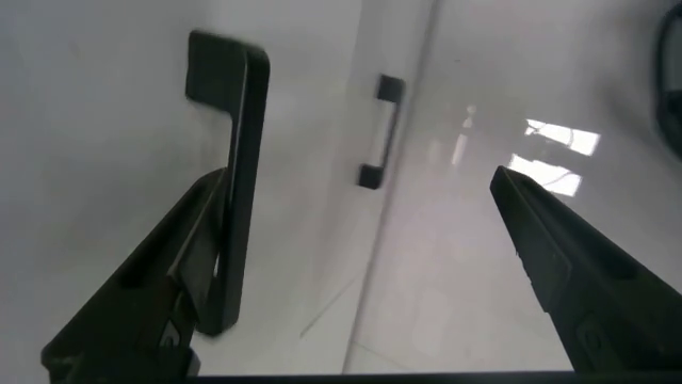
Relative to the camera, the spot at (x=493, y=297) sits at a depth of nineteen inches.
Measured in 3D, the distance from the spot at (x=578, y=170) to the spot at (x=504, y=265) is six inches.
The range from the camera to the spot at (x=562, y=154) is seventeen inches.
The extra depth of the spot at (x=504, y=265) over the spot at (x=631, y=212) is three inches.
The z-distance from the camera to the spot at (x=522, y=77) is seventeen inches.
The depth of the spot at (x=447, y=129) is nineteen inches.
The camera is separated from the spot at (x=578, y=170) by sixteen inches.
